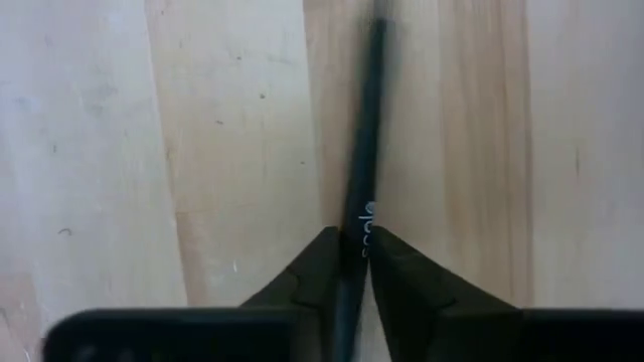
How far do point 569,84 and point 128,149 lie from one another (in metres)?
0.147

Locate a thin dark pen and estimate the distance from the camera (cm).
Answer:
(359, 191), 10.3 cm

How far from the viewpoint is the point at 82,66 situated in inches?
3.53

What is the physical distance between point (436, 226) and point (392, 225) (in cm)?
1.6

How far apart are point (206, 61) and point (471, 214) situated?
0.327ft

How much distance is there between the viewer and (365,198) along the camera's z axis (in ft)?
0.339

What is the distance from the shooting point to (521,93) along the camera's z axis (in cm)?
11.1

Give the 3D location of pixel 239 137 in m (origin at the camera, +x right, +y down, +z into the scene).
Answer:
(-0.026, -0.014, 0.099)

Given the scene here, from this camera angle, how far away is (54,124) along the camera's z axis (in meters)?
0.091

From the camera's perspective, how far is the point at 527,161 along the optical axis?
0.377ft

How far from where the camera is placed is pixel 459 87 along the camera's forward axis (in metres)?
0.107

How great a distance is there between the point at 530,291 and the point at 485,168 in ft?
0.173

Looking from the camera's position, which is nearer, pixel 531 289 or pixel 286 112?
pixel 286 112

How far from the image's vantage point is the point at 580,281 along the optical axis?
0.126 metres

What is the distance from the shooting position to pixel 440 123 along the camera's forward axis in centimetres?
10.8

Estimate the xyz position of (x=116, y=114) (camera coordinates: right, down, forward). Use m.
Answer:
(-0.060, -0.020, 0.093)

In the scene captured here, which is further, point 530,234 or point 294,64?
point 530,234

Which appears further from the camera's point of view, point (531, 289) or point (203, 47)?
point (531, 289)
